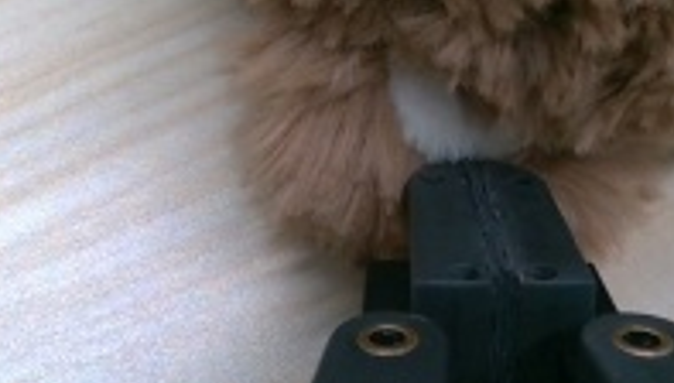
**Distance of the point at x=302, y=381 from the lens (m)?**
Depth: 0.106 m.

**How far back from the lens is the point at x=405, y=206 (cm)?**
It's 9.5 cm away.

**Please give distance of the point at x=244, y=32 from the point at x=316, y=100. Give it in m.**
Just about 0.050 m.

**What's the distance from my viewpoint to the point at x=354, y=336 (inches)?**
Approximately 2.7 in.

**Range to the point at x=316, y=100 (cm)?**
9.4 cm, roughly.

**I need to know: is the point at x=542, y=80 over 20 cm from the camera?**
no

